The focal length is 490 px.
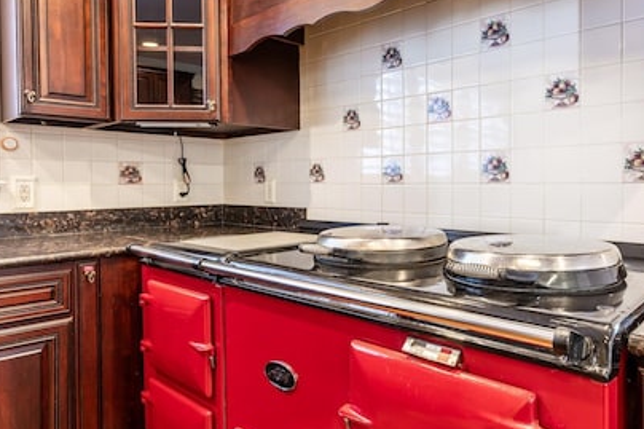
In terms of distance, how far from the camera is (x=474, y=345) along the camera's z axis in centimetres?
79

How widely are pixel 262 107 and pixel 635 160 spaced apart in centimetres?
140

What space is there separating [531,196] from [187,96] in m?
1.34

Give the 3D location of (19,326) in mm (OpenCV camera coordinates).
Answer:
(-902, 334, 1642)

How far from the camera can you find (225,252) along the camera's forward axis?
4.82 feet

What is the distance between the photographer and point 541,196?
139 centimetres

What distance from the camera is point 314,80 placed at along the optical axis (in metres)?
2.11

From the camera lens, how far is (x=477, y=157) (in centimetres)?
154

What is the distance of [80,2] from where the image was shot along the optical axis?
194 cm

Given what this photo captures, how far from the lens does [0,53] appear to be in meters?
2.06

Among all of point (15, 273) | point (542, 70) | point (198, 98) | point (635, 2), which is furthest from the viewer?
point (198, 98)

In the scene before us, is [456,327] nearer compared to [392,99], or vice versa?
[456,327]

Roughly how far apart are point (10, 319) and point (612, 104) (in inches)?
72.9

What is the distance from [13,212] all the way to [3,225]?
0.06 metres

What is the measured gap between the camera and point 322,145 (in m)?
2.08

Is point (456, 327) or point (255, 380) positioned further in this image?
point (255, 380)

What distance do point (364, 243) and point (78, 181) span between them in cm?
161

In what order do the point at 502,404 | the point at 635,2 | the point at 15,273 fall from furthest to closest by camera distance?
the point at 15,273 → the point at 635,2 → the point at 502,404

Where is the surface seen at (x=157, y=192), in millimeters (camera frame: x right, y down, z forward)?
(-775, -113, 2474)

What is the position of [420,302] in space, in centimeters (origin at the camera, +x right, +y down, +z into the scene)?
(18, 16, 87)

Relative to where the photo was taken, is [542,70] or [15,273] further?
[15,273]

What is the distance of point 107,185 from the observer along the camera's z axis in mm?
2348
